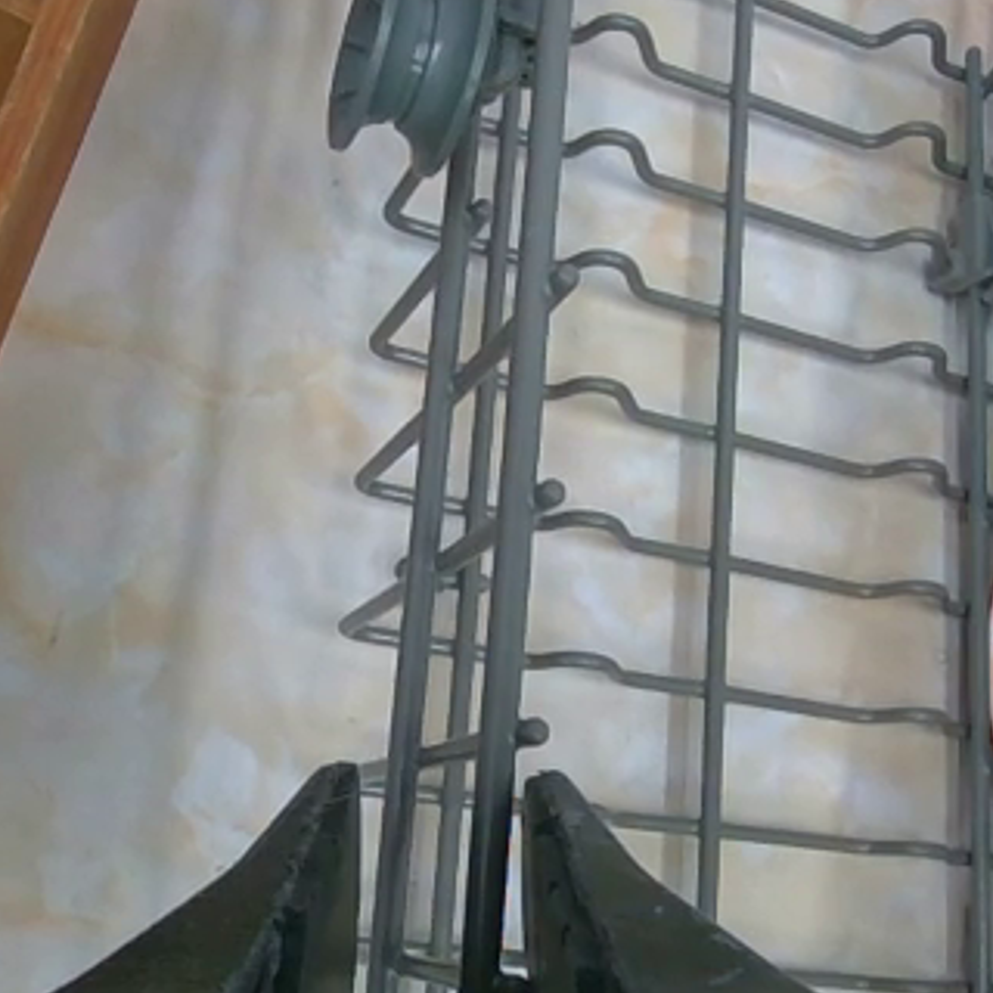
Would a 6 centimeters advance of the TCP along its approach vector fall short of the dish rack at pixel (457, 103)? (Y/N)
Y
